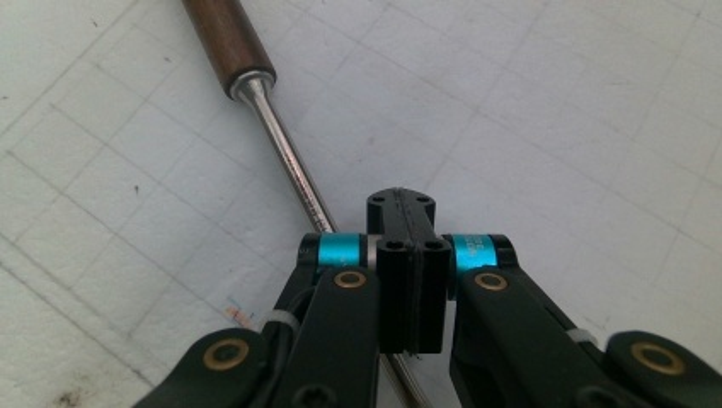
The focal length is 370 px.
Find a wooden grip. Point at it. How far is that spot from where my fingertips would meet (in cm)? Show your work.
Where the fingertips would meet: pixel (392, 228), depth: about 11.4 cm
Wooden grip: pixel (223, 29), depth: about 11.5 cm
Ahead = object depth - fingertip depth = 11.5 - 11.4 = 0.1 cm
Right of the fingertips: about -5.3 cm
Down from the fingertips: about -6.2 cm
Straight-line distance = sqrt(ahead^2 + right^2 + down^2) = sqrt(0.1^2 + (-5.3)^2 + (-6.2)^2) = 8.2 cm
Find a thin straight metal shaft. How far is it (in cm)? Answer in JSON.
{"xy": [251, 87], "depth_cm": 11.4}
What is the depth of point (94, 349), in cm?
10.3
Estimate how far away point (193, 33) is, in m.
0.13
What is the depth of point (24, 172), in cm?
11.6
